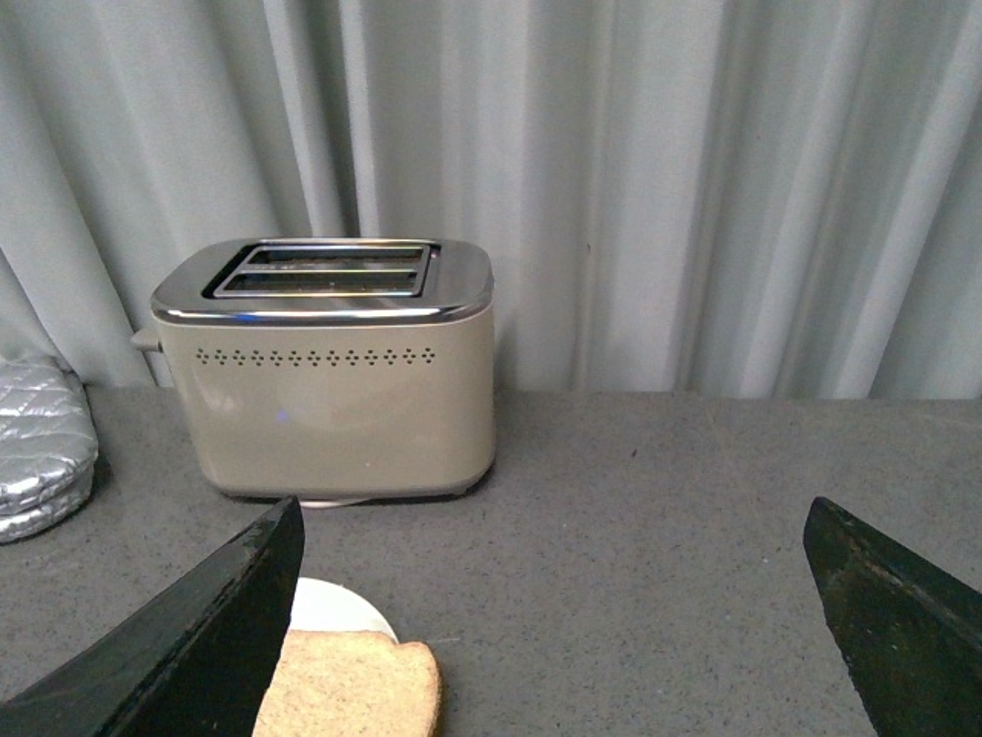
Q: If an object at the centre and the bread at (x=339, y=684) were listed from right to left, would the bread at (x=339, y=684) be listed before or after the centre object?
(A) before (B) after
A: B
Q: If the image is covered over from the bottom upward, is the toaster at (x=332, y=360) hidden before the bread at (x=339, y=684)?
(A) no (B) yes
A: A
